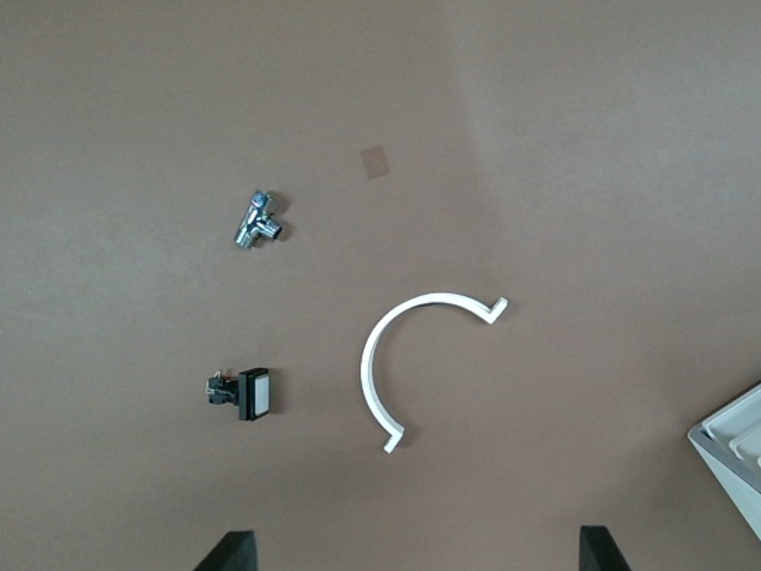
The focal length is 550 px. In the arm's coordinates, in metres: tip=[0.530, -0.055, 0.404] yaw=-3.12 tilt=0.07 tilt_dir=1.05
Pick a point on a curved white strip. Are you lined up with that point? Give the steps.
Curved white strip: at (440, 298)
Where the gripper would land: (460, 335)
Gap right in the image: about -0.019 m
Gap up in the image: about 0.038 m
Image right, in the arm's axes = (cos(yaw), sin(yaw)) = (cos(-3.12), sin(-3.12)) = (-1.000, -0.022)
Image up, in the arm's axes = (-sin(yaw), cos(yaw)) = (0.022, -1.000)
Move = gap right * image right + gap up * image up = -0.019 * (-1.000, -0.022) + 0.038 * (0.022, -1.000) = (0.020, -0.038) m
Target = tip + move = (0.530, -0.055) + (0.020, -0.038) = (0.550, -0.093) m
Distance to move = sqrt(0.020^2 + (-0.038)^2) = 0.043 m
Lined up (within 0.02 m)? 0.043 >= 0.02, so no
